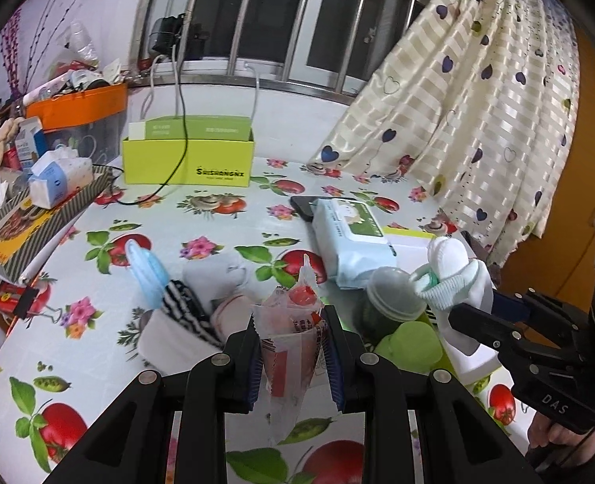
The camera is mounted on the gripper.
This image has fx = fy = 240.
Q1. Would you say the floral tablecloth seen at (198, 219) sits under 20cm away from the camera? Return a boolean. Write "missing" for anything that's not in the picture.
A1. False

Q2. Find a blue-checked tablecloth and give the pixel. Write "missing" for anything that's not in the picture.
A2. missing

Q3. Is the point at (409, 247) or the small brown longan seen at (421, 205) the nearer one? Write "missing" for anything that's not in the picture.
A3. missing

